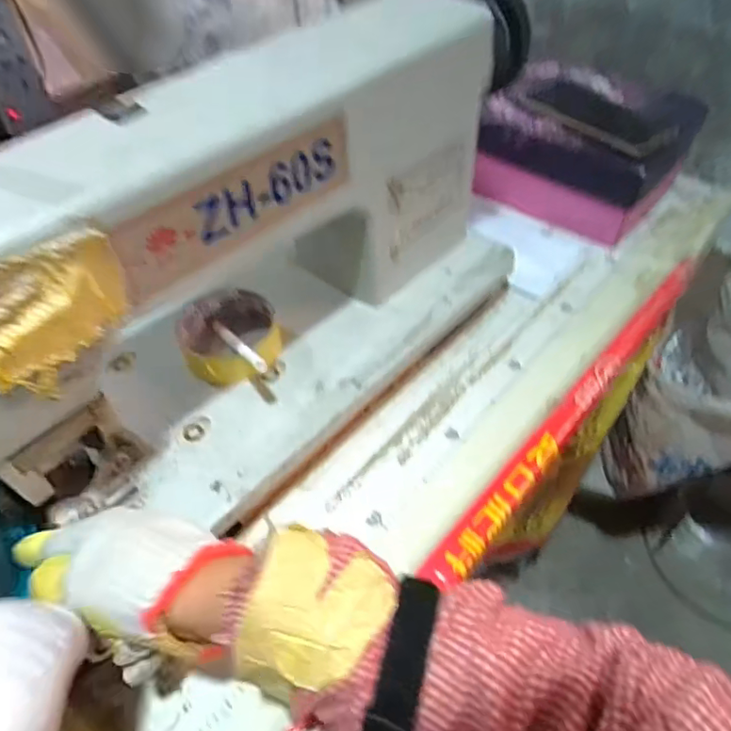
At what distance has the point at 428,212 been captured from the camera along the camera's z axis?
0.481 meters

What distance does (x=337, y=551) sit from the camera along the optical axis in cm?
27.1

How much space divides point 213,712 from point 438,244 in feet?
1.344

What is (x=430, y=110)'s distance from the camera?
0.413m

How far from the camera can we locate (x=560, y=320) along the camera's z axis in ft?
1.837

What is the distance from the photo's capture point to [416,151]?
1.386 feet

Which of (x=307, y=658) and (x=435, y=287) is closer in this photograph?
(x=307, y=658)

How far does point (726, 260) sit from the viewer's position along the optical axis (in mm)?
751

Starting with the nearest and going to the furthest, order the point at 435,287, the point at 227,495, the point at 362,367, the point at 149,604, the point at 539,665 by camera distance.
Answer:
1. the point at 539,665
2. the point at 149,604
3. the point at 227,495
4. the point at 362,367
5. the point at 435,287

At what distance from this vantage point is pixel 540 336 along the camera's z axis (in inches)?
21.47

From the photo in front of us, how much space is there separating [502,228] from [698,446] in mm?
451

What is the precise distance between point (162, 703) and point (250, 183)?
320 millimetres

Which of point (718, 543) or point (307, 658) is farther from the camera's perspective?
point (718, 543)

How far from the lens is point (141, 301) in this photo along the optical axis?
0.307m

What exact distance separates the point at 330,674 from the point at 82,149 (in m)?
0.284

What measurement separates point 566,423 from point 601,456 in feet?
1.986

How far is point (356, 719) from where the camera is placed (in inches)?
9.63

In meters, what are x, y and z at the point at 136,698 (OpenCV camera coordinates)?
(-0.142, 0.206, 0.342)

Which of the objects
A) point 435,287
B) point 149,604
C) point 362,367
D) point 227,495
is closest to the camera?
point 149,604

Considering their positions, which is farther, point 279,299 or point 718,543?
point 718,543

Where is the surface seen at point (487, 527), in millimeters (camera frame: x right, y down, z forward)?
(90, 120, 409)

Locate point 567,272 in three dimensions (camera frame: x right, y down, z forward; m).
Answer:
(0.219, -0.100, 0.598)

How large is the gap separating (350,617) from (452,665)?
0.049 m
